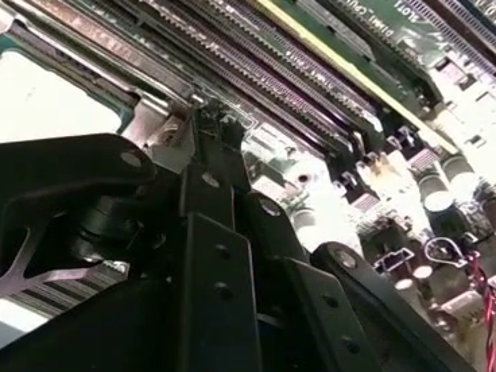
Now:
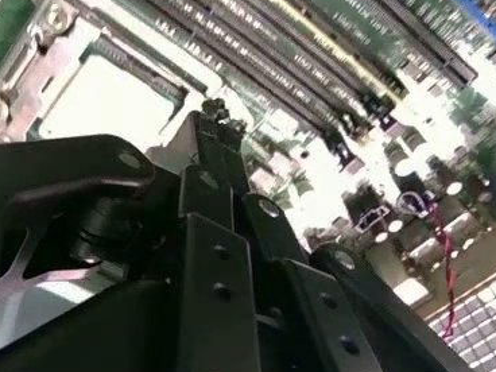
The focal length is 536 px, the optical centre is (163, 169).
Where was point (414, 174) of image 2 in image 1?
[452, 207]
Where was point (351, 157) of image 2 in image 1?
[362, 188]
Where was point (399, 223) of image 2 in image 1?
[428, 268]
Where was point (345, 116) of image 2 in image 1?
[356, 133]
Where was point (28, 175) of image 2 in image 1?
on the gripper
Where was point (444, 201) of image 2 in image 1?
[491, 243]
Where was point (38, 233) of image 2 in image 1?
on the gripper
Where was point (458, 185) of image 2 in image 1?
out of view
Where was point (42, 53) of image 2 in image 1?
out of view
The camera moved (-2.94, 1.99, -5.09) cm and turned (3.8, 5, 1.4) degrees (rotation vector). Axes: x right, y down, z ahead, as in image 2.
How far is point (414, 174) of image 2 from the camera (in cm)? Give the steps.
Match in image 1: (452, 207)
Lens distortion: small
Corrected for the turn = (452, 207) rotated by (-3.8, -5, -1.4) degrees = (397, 234)
Disparity in y = 234 - 174 = 60 px
Pixels from centre = 234 - 169 = 65 px
Depth = (focal length × move down - pixels from centre × move ahead) / disparity = (536 × 1.99 - 65 × (-5.09)) / 60 = (1066.64 - (-330.85)) / 60 = 1397.49 / 60 = 23.3 cm
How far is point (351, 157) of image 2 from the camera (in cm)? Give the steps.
Match in image 1: (362, 188)
Lens distortion: small
Corrected for the turn = (362, 188) rotated by (-3.8, -5, -1.4) degrees = (312, 219)
Disparity in y = 219 - 157 = 62 px
Pixels from centre = 219 - 169 = 50 px
Depth = (focal length × move down - pixels from centre × move ahead) / disparity = (536 × 1.99 - 50 × (-5.09)) / 62 = (1066.64 - (-254.5)) / 62 = 1321.14 / 62 = 21.3 cm
